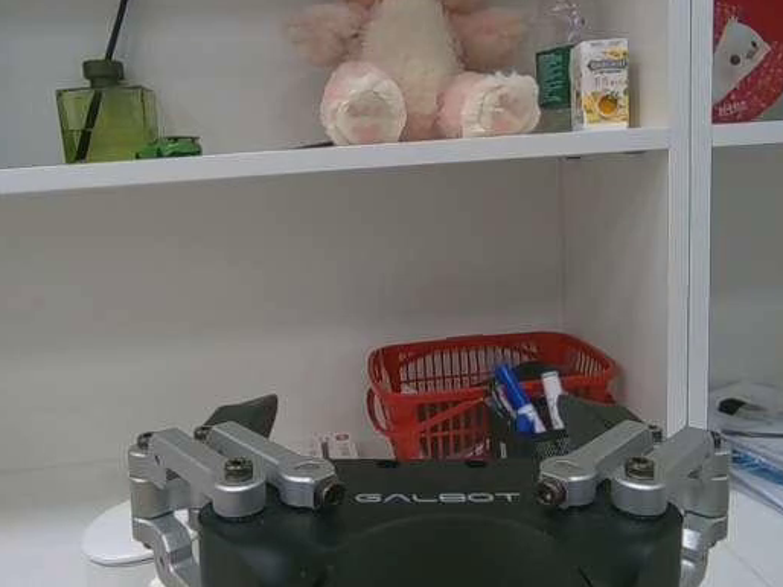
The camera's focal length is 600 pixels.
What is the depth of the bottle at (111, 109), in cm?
60.6
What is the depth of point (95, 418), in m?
0.72
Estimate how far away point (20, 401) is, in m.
0.71
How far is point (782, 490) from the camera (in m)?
0.54
